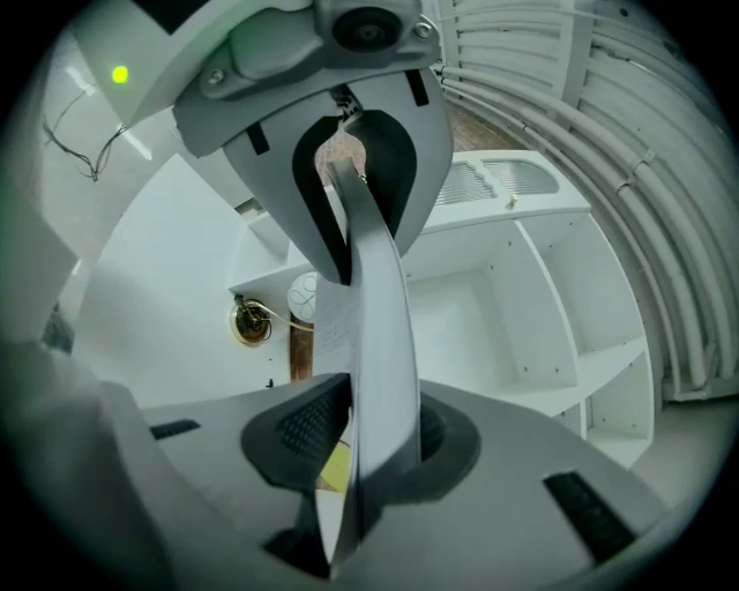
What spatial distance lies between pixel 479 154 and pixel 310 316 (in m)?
0.690

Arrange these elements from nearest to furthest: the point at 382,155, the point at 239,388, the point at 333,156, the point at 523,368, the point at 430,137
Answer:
the point at 430,137 < the point at 382,155 < the point at 523,368 < the point at 239,388 < the point at 333,156

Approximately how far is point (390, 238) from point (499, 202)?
1.403ft

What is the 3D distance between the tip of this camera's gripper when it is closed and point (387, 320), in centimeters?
5.9

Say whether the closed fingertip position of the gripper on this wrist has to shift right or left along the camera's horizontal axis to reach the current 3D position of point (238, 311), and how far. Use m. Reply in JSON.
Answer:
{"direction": "left", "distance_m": 0.386}

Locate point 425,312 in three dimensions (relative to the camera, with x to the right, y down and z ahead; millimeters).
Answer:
(182, 70, 527)

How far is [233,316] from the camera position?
45.4cm

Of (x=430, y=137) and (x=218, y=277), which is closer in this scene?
(x=430, y=137)

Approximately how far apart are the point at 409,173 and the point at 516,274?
0.457 m

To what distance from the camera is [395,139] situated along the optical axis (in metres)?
0.063

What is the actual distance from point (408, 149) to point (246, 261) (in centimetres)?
66.6

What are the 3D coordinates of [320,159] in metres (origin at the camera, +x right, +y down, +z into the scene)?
(-0.387, -1.080, 1.231)

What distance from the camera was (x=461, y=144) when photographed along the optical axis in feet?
3.062

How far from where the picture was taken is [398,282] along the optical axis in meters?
0.073

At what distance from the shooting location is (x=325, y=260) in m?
0.092

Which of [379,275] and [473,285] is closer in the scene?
[379,275]

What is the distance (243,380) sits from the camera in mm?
438

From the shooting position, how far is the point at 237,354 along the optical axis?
17.59 inches

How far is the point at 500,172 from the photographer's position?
374 millimetres

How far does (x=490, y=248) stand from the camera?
16.94 inches

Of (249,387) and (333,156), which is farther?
(333,156)

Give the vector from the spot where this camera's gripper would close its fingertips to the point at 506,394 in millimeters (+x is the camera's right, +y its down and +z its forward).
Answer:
(345, 201, 214)

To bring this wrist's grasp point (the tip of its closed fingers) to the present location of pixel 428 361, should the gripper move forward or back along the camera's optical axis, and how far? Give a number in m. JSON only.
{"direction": "forward", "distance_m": 0.368}

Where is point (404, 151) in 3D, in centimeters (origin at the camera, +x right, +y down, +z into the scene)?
(1.6, -6.0, 6.4)

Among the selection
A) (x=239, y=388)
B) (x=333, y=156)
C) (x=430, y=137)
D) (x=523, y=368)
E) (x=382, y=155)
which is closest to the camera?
(x=430, y=137)

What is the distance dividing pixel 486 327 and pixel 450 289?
16.3cm

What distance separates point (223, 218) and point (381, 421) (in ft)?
2.310
